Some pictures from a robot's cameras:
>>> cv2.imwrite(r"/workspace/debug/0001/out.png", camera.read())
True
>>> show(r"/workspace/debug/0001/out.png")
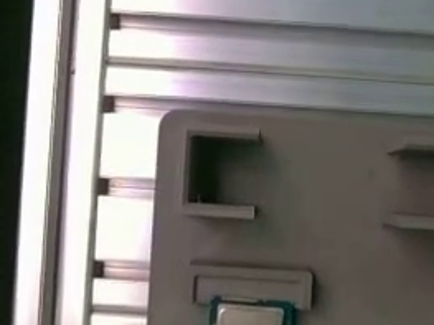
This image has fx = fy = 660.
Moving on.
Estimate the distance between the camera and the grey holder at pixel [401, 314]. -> The distance between the lens and the grey holder at pixel [401, 314] is 12.0 inches.
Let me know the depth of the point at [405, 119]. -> The camera depth at the point at [405, 119] is 12.4 inches.
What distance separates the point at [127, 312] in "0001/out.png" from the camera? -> Along the camera's viewing axis, the point at [127, 312] in "0001/out.png" is 12.6 inches out.
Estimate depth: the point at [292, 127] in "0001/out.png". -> The distance from the camera to the point at [292, 127] in "0001/out.png" comes out to 12.2 inches.
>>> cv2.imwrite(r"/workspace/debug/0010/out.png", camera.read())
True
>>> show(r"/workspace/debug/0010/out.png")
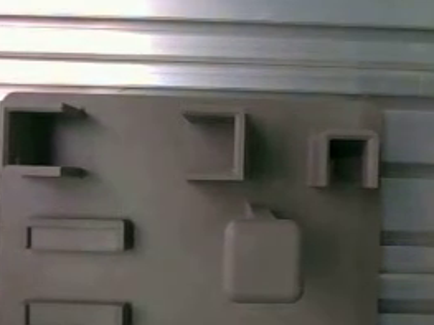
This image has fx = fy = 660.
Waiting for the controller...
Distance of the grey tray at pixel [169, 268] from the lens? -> The range from the camera to the grey tray at pixel [169, 268] is 14.8 inches.
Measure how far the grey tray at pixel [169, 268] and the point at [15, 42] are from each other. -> Between the grey tray at pixel [169, 268] and the point at [15, 42], the distance is 6.3 inches.
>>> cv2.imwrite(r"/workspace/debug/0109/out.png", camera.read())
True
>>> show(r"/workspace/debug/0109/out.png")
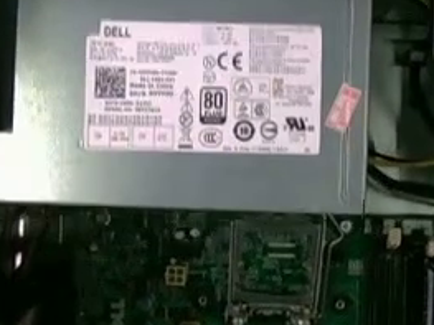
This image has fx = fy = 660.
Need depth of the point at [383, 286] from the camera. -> The distance between the lens and the point at [383, 286] is 13.7 inches.
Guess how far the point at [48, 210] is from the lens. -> The camera sees the point at [48, 210] at a depth of 13.1 inches.
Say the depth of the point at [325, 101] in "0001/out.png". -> The point at [325, 101] in "0001/out.png" has a depth from the camera of 12.5 inches.
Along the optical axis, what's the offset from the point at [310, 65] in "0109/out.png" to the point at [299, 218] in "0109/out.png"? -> Behind the point at [310, 65] in "0109/out.png", at a greater camera distance, sits the point at [299, 218] in "0109/out.png", by 5.5 inches.
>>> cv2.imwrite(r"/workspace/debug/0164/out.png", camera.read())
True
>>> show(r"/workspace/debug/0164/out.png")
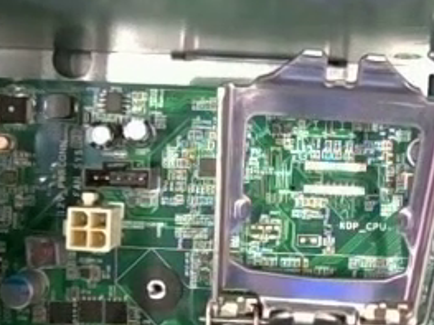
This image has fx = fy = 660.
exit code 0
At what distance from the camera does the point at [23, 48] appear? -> The distance between the lens and the point at [23, 48] is 6.6 inches.
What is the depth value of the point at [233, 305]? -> In this image, the depth of the point at [233, 305] is roughly 6.2 inches.
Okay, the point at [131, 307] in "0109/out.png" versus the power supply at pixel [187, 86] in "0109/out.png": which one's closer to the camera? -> From the camera's viewpoint, the closer of the point at [131, 307] in "0109/out.png" and the power supply at pixel [187, 86] in "0109/out.png" is the power supply at pixel [187, 86] in "0109/out.png".
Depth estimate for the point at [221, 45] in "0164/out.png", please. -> The point at [221, 45] in "0164/out.png" appears at a camera distance of 6.2 inches.
